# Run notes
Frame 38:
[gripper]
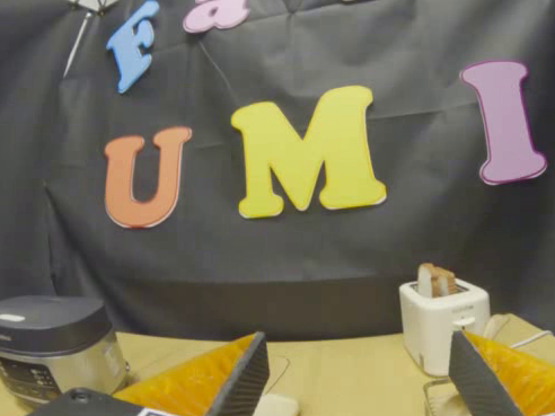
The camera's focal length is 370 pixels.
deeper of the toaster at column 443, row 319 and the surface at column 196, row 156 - The surface at column 196, row 156
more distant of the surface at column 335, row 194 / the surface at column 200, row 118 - The surface at column 200, row 118
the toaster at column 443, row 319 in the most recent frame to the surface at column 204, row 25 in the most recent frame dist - 1.122 m
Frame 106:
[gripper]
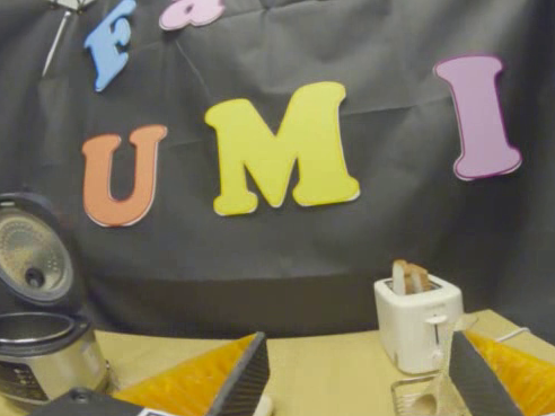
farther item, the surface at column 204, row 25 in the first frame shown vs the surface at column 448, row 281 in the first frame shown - The surface at column 204, row 25 in the first frame shown
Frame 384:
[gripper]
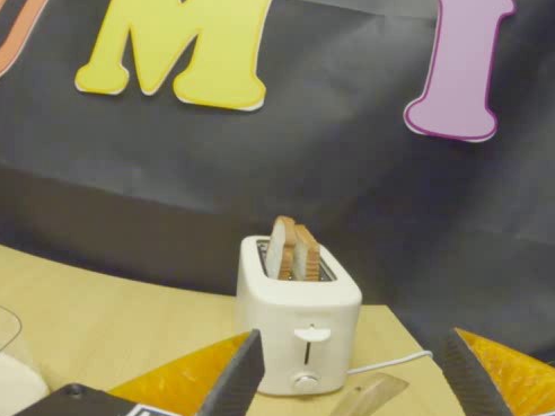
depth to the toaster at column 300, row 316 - 0.326 m
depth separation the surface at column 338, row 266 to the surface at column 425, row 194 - 0.105 m
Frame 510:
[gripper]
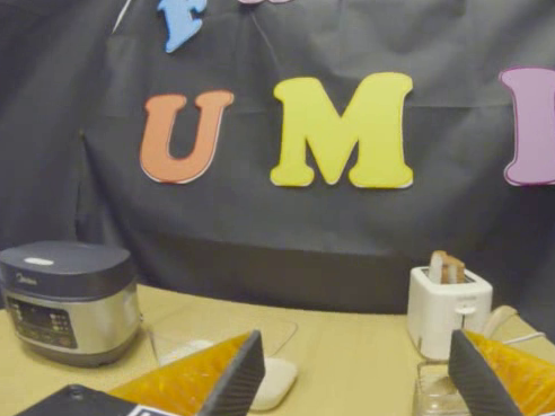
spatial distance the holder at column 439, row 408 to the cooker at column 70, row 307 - 0.504 m
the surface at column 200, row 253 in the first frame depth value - 0.924 m
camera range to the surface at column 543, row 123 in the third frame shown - 0.471 m
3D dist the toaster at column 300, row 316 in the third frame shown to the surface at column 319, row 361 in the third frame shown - 0.065 m
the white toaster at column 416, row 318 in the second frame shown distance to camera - 0.511 m
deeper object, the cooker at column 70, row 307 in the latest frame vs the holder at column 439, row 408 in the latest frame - The cooker
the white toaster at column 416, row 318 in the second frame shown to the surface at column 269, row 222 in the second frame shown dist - 0.431 m
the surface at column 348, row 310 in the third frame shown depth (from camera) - 0.336 m
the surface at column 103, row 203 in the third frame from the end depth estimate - 1.016 m
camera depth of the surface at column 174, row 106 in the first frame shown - 1.035 m
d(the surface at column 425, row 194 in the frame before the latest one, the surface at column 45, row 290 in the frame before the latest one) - 0.643 m
